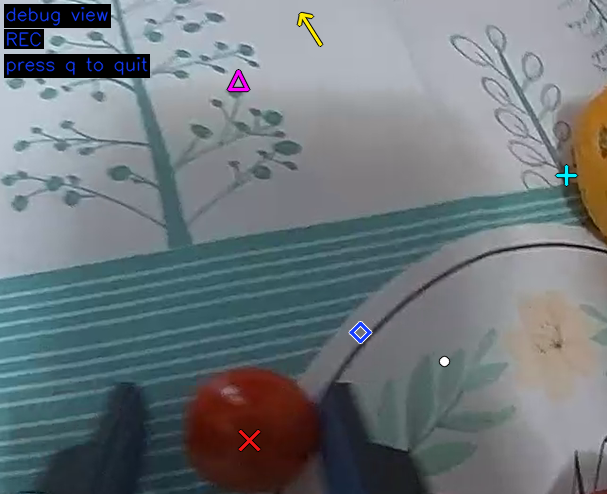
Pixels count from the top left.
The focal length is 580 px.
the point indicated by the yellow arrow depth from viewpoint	19.1cm.
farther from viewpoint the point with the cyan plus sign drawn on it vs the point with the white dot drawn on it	The point with the cyan plus sign drawn on it.
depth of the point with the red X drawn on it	11.0cm.
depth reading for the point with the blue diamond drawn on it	14.6cm.
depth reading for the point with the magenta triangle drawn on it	17.4cm.
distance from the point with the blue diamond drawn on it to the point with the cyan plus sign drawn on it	9.5cm.
